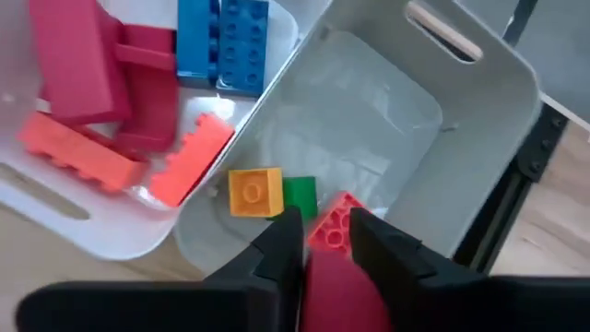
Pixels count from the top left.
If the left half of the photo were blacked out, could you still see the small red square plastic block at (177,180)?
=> No
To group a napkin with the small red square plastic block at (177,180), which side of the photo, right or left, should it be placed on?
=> Left
